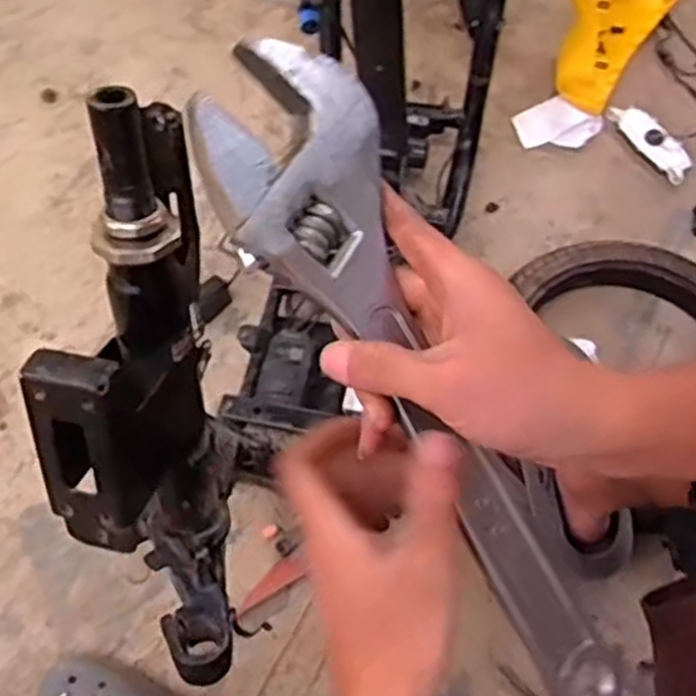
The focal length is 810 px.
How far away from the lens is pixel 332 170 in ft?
1.149

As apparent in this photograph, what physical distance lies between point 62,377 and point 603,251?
2.626 ft

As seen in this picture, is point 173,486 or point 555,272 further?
point 555,272

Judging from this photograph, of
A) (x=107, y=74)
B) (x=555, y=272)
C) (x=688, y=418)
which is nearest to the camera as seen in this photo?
(x=688, y=418)

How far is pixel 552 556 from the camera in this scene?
82.6 centimetres

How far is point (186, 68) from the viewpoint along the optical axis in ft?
4.146

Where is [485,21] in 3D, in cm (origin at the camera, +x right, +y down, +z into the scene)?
(17.3, -41.0, 99.6)

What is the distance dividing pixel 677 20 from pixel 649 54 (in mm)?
90

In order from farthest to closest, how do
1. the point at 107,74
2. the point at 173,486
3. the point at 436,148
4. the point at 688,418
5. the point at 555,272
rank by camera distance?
1. the point at 107,74
2. the point at 436,148
3. the point at 555,272
4. the point at 173,486
5. the point at 688,418

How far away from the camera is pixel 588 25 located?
1149 mm

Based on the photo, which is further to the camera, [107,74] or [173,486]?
[107,74]

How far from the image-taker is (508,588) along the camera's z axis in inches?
15.09

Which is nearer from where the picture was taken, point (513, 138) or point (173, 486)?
point (173, 486)

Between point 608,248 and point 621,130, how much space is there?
266 millimetres

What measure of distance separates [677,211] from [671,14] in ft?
1.311

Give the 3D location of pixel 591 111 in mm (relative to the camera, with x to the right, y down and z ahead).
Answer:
(363, -352, 1178)

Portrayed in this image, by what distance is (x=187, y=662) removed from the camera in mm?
537

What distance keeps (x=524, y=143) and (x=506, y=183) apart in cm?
8.7

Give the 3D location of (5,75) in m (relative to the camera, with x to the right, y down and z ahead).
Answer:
(-0.524, -0.418, 1.254)

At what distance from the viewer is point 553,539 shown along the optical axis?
823 mm

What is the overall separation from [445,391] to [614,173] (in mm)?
919

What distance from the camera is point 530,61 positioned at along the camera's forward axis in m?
1.258

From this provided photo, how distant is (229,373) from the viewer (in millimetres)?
1021
